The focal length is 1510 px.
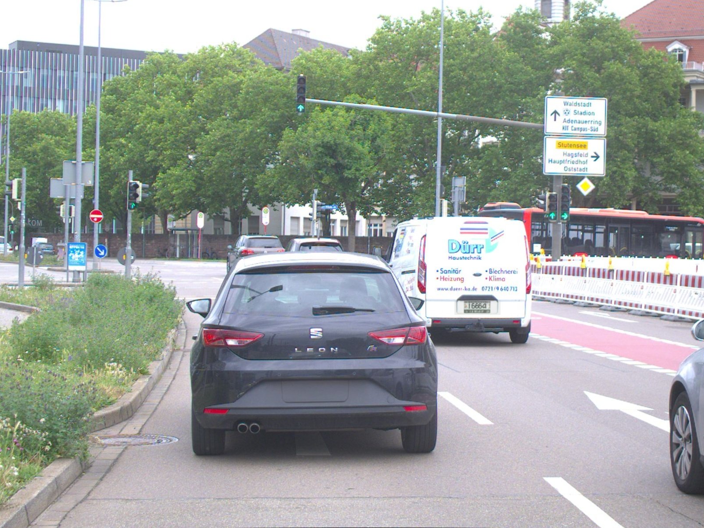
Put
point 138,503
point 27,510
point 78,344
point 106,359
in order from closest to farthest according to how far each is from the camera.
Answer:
point 27,510 < point 138,503 < point 106,359 < point 78,344

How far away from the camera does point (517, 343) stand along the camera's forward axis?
23.5 m

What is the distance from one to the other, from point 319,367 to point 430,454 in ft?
3.70

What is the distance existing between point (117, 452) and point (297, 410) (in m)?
2.05

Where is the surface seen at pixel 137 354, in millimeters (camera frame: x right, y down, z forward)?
(-2264, 950, 15946)

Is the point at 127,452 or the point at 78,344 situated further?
the point at 78,344

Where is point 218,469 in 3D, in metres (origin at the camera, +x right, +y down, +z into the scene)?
(-0.89, 1.36, 10.11)

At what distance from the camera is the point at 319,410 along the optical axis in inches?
376

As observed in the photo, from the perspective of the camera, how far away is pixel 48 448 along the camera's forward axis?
9.42m

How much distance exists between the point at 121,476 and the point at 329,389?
1.50m

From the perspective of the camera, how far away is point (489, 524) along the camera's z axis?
8028mm

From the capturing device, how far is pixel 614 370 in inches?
740

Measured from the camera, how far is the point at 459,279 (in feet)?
73.7

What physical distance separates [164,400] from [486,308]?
8582 mm

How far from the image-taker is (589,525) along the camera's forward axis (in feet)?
26.2

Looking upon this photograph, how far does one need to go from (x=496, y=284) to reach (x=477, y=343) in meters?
1.32

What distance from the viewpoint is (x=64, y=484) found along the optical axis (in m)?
8.77

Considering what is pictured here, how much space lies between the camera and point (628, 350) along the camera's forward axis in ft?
73.4

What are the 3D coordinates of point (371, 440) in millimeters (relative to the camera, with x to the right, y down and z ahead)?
(126, 1118, 9631)

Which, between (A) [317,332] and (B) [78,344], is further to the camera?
(B) [78,344]

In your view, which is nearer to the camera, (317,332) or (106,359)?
(317,332)

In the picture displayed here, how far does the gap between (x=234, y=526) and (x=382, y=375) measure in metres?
1.90

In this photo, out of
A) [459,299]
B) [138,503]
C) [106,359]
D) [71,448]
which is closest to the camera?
[138,503]
